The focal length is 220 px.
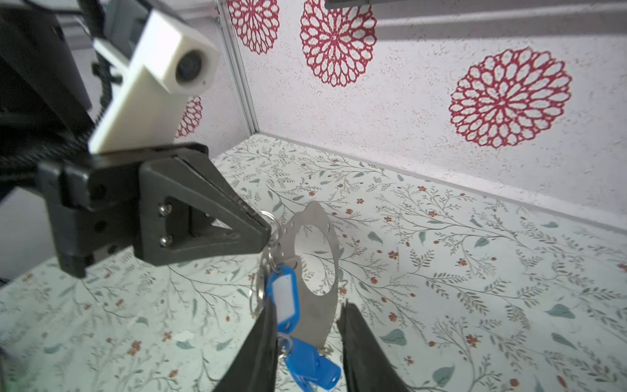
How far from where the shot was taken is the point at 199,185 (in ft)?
0.443

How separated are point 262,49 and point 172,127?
0.630 m

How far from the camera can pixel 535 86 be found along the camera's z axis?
1.238 feet

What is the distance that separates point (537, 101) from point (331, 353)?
51.8 cm

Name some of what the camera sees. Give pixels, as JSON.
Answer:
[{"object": "blue tag", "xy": [312, 364]}, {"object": "small split ring", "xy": [272, 218]}]

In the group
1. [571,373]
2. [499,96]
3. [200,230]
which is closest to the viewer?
[200,230]

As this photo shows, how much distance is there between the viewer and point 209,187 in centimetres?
13.8

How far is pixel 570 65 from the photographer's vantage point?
0.342 metres

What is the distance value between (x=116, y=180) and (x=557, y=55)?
0.576m

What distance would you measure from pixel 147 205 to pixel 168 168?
0.024 m

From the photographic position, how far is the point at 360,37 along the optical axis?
498mm

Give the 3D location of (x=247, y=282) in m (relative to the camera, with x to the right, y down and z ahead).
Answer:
(-0.112, 0.150, 0.381)

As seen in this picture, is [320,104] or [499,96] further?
[320,104]

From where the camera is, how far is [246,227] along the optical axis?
0.134 metres

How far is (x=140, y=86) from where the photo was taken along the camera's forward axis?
0.120 m

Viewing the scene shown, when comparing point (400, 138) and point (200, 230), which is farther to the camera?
point (400, 138)

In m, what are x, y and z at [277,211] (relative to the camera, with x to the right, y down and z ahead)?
(-0.079, 0.045, 0.504)

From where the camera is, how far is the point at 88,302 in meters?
0.390
